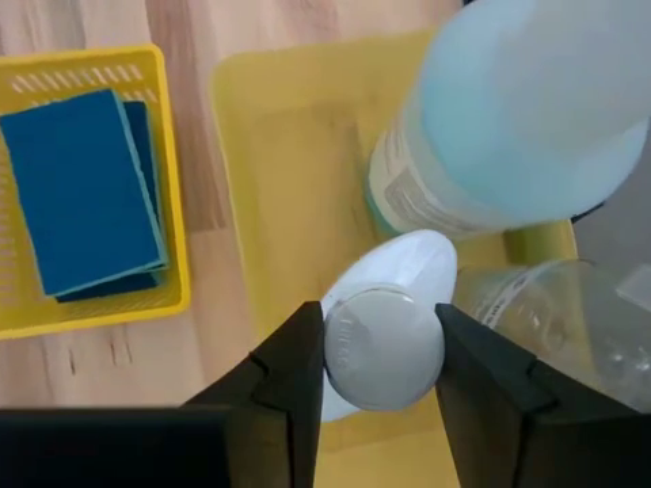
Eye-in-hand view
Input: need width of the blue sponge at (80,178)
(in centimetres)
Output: 6.8
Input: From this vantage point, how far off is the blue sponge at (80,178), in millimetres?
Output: 246
